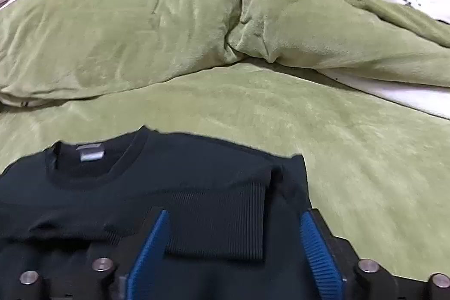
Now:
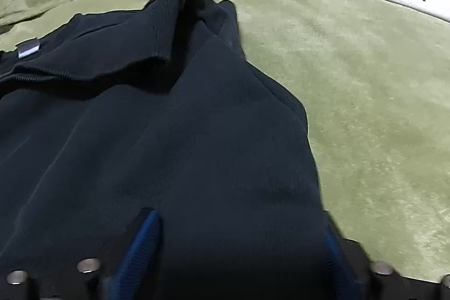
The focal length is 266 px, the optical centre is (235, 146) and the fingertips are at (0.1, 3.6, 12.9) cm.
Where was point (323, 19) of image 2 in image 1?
[378, 162]
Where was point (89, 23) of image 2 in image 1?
[158, 143]
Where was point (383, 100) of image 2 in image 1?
[417, 259]
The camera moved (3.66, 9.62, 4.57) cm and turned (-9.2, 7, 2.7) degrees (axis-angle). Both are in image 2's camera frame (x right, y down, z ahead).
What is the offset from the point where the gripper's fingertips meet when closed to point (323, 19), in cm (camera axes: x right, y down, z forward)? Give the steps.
Same point in image 1: (378, 162)
Lens distortion: too large to triangulate
Depth by eye ≈ 24.0 cm
Right of the camera ≈ 9.0 cm
Down from the camera ≈ -13.1 cm
From the fingertips = (right, down, depth) - fingertips = (9.0, -13.1, 24.0) - (0.1, 3.6, 12.9) = (8.9, -16.7, 11.1) cm
Between the fingers? no
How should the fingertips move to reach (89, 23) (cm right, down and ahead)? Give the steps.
Same point in image 1: (158, 143)
Lens distortion: too large to triangulate
Depth by eye ≈ 23.2 cm
Right of the camera ≈ -15.7 cm
Down from the camera ≈ -13.2 cm
From the fingertips = (right, down, depth) - fingertips = (-15.7, -13.2, 23.2) - (0.1, 3.6, 12.9) = (-15.8, -16.8, 10.3) cm
Between the fingers? no
